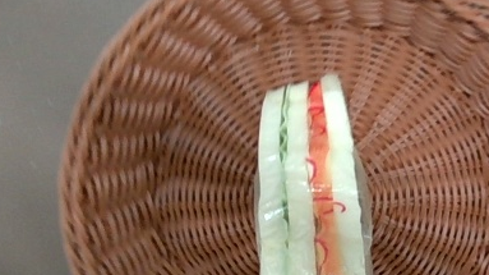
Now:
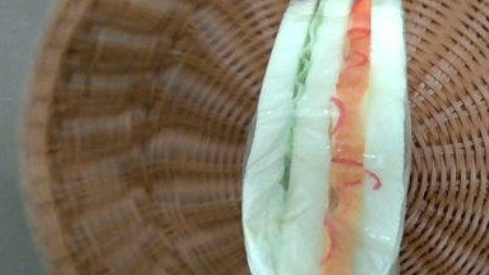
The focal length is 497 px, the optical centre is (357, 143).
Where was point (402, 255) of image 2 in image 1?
[374, 262]
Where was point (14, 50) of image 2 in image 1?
[43, 123]
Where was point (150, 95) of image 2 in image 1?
[158, 150]
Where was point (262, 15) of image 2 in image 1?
[245, 80]
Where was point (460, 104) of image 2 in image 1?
[406, 136]
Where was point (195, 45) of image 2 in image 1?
[193, 107]
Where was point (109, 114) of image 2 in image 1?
[127, 168]
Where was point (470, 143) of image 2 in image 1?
[418, 166]
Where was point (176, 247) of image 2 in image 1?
out of view
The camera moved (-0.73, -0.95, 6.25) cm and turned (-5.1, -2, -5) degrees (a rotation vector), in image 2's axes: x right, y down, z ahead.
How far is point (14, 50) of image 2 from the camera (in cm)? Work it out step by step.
In image 1: (43, 123)
Lens distortion: small
Corrected for the turn = (43, 123) rotated by (5.1, 2, 5) degrees = (69, 53)
Disparity in x = 69 − 14 = 55 px
Pixels from centre = 69 − 357 = -288 px
Depth = (focal length × move right − pixels from centre × move ahead) ÷ disparity = (497 × (-0.73) − (-288) × 6.25) ÷ 55 = (-362.81 − (-1800)) ÷ 55 = 1437.19 ÷ 55 = 26.1 cm
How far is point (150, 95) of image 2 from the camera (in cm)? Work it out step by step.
In image 1: (158, 150)
Lens distortion: small
Corrected for the turn = (158, 150) rotated by (5.1, 2, 5) degrees = (179, 89)
Disparity in x = 179 − 150 = 29 px
Pixels from centre = 179 − 357 = -178 px
Depth = (focal length × move right − pixels from centre × move ahead) ÷ disparity = (497 × (-0.73) − (-178) × 6.25) ÷ 29 = (-362.81 − (-1112.5)) ÷ 29 = 749.69 ÷ 29 = 25.9 cm
